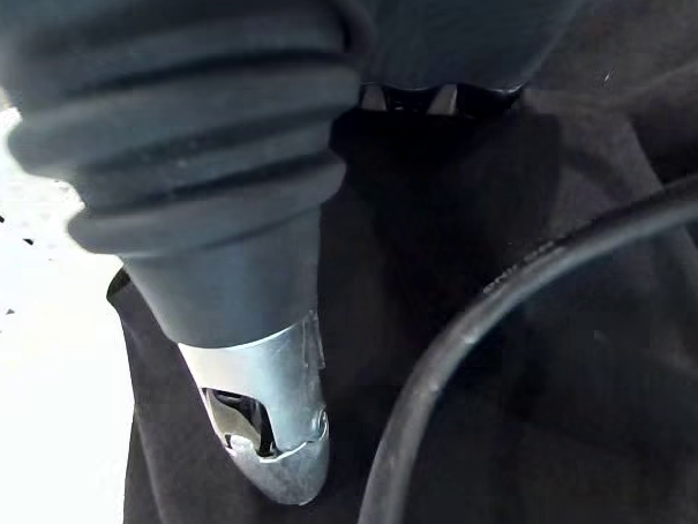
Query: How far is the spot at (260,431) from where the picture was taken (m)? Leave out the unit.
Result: 0.068
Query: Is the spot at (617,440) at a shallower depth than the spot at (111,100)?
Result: no
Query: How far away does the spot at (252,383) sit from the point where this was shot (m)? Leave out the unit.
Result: 0.064
